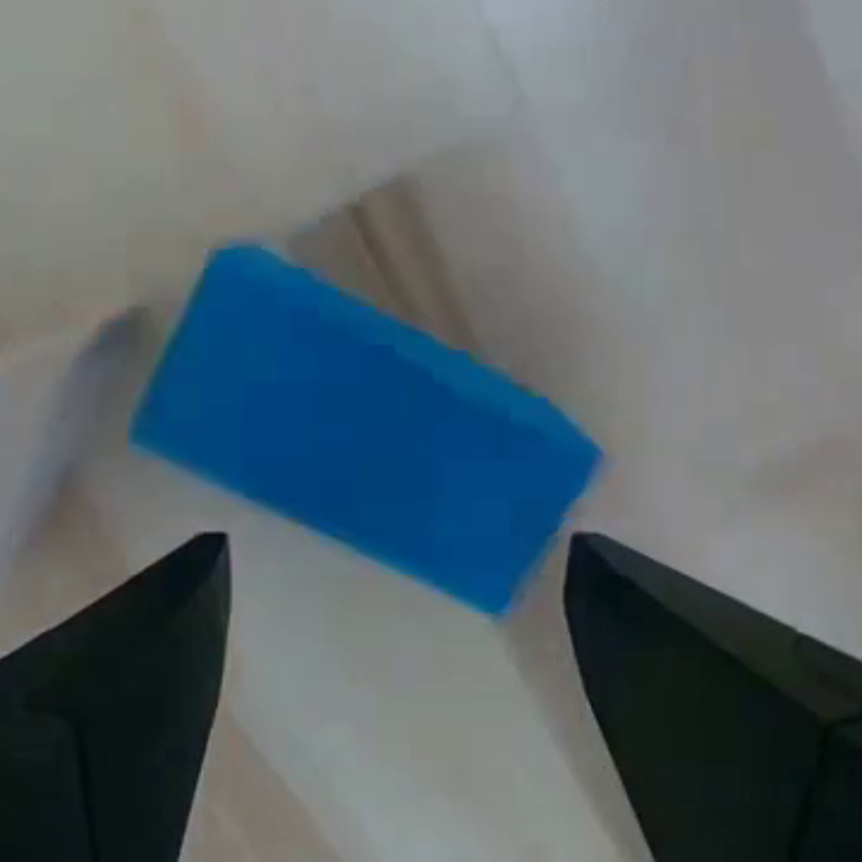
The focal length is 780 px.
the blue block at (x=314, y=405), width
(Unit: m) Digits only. 0.031
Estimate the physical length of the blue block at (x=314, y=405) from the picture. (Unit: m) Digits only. 0.060
